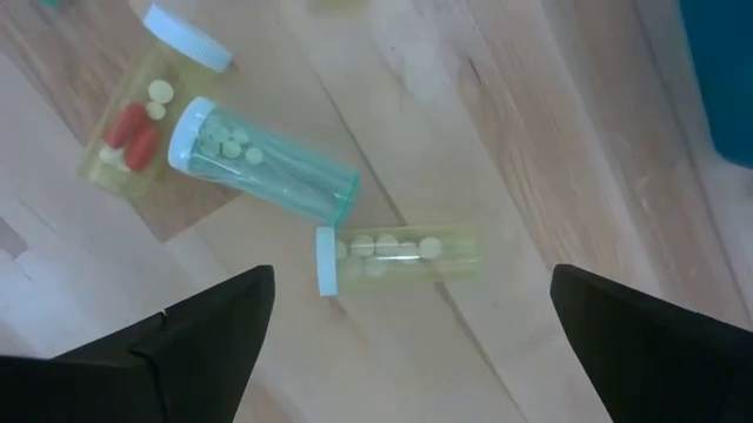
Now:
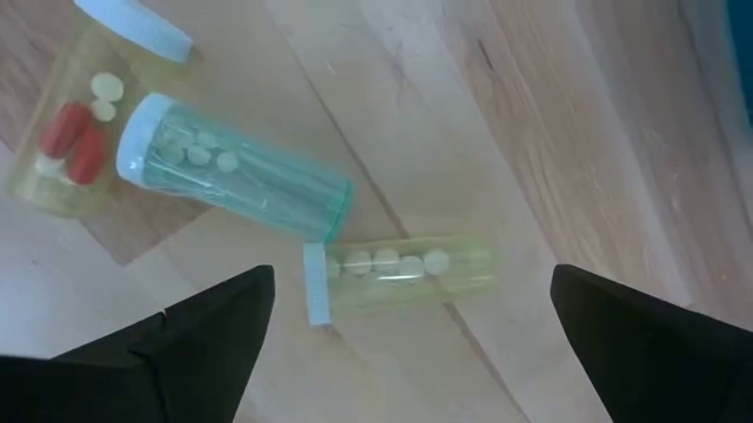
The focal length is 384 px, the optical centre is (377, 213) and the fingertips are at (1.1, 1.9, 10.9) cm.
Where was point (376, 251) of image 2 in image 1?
[378, 237]
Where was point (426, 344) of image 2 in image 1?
[420, 321]
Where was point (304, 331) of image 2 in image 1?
[312, 305]
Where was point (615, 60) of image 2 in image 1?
[588, 75]
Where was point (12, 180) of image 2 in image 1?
[84, 166]
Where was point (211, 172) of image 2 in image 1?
[241, 163]
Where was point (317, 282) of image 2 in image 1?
[326, 260]
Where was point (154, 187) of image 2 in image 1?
[196, 174]
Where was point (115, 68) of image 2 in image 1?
[168, 76]
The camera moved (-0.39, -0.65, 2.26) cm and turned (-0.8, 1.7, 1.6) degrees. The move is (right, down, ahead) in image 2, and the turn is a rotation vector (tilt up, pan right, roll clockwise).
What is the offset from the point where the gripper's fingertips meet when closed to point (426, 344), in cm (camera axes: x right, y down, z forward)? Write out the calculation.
Same point in image 1: (420, 321)
Lens distortion: small
Corrected for the turn = (420, 321) rotated by (0.8, -1.7, -1.6) degrees = (411, 314)
Disparity in y = 314 - 344 = -30 px
Pixels from centre = 314 - 213 = 101 px
Depth = (focal length * move down - pixels from centre * move ahead) / disparity = (384 * (-0.65) - 101 * 2.26) / (-30) = (-249.6 - 228.26) / (-30) = -477.86 / (-30) = 15.9 cm
Right of the camera = (x - centre x) * depth / focal length = (426 - 377) * 15.9 / 384 = 2.0 cm
Down from the camera = (y - centre y) * depth / focal length = (344 - 213) * 15.9 / 384 = 5.4 cm
From the fingertips = (right, down, depth) - fingertips = (2.0, 5.4, 15.9) - (1.1, 1.9, 10.9) = (0.9, 3.5, 5.0) cm
Between the fingers? no
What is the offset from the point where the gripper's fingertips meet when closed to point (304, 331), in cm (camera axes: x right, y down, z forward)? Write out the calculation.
Same point in image 1: (312, 305)
Lens distortion: small
Corrected for the turn = (312, 305) rotated by (0.8, -1.7, -1.6) degrees = (303, 302)
Disparity in y = 302 - 331 = -29 px
Pixels from centre = 302 - 213 = 89 px
Depth = (focal length * move down - pixels from centre * move ahead) / disparity = (384 * (-0.65) - 89 * 2.26) / (-29) = (-249.6 - 201.14) / (-29) = -450.74 / (-29) = 15.5 cm
Right of the camera = (x - centre x) * depth / focal length = (304 - 377) * 15.5 / 384 = -2.9 cm
Down from the camera = (y - centre y) * depth / focal length = (331 - 213) * 15.5 / 384 = 4.8 cm
From the fingertips = (right, down, depth) - fingertips = (-2.9, 4.8, 15.5) - (1.1, 1.9, 10.9) = (-4.0, 2.9, 4.6) cm
Between the fingers? no
